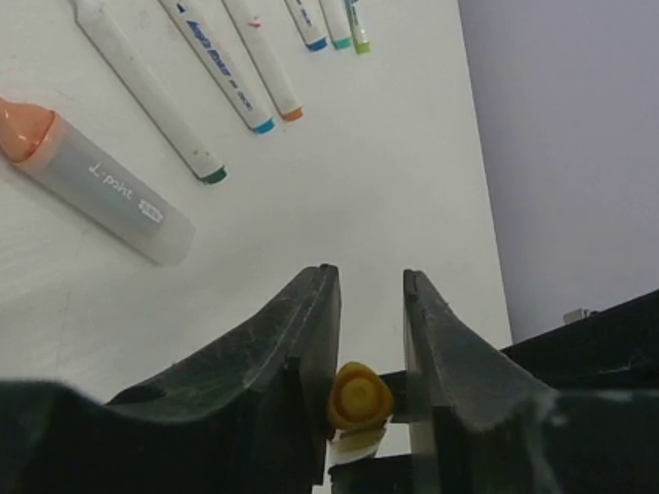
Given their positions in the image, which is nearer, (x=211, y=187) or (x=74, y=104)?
(x=74, y=104)

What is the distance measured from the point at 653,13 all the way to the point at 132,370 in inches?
24.80

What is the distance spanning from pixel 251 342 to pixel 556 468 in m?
0.071

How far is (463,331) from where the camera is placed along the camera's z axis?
3.93 inches

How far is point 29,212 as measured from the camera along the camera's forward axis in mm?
222

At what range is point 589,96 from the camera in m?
0.670

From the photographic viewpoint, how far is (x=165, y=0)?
27.8cm

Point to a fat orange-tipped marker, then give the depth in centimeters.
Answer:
(76,168), 22.5 centimeters

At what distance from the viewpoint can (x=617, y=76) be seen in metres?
0.648

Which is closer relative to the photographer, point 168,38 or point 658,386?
point 658,386

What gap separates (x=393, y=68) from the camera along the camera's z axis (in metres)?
0.496

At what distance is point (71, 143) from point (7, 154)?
2.0cm

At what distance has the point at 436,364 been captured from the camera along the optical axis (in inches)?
3.40

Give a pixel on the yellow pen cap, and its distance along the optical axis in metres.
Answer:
(358, 395), 0.124 metres

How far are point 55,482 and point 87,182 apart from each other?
211 millimetres

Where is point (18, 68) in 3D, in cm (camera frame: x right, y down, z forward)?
(-10.9, -6.3, 22.1)

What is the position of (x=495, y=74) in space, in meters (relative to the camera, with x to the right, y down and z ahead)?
(0.200, -0.209, 0.717)

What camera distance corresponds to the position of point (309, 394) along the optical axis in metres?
0.098

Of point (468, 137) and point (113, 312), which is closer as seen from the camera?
point (113, 312)
